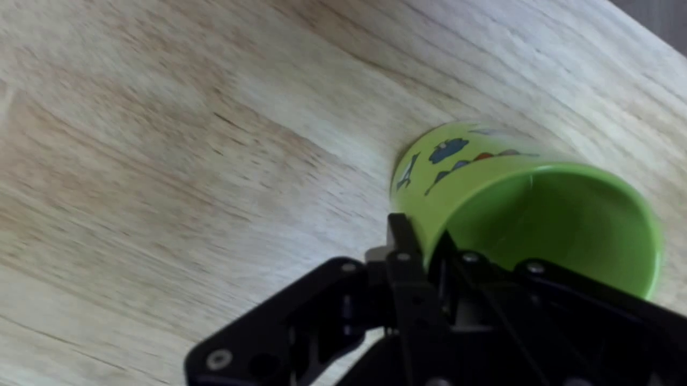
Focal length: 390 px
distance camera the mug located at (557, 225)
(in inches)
Looks like 7.8 in.

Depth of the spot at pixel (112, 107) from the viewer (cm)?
Around 21.4 cm.

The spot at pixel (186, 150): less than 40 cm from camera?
yep

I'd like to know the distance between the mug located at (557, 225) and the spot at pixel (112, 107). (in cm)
24.2 cm or so.

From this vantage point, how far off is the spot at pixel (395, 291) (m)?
The spot at pixel (395, 291) sits about 0.102 m away.

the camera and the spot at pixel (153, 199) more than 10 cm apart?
yep

